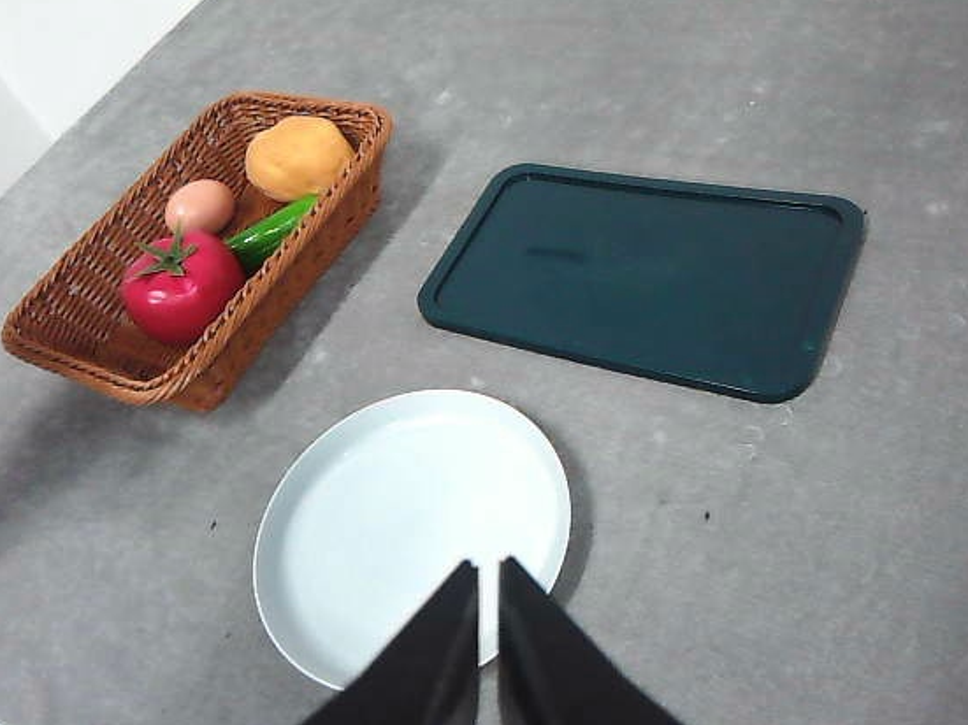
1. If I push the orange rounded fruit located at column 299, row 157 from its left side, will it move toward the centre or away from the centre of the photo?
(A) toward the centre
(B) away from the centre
A
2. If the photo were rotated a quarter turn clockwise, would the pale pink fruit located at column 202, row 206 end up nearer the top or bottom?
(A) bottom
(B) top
B
